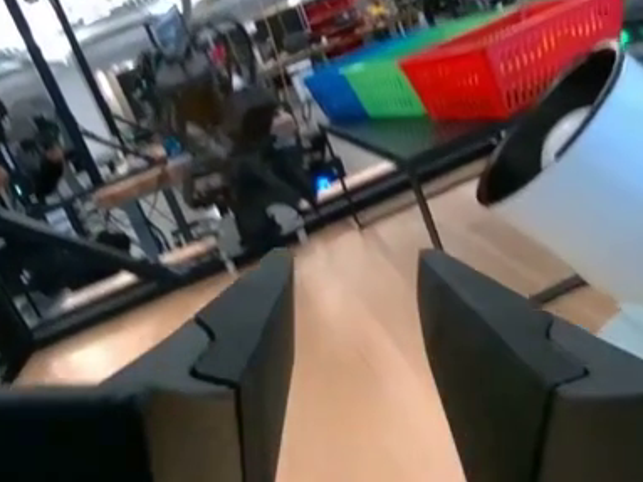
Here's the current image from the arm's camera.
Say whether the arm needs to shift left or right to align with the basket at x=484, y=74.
right
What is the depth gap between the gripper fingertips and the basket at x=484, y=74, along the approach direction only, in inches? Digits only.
11.4
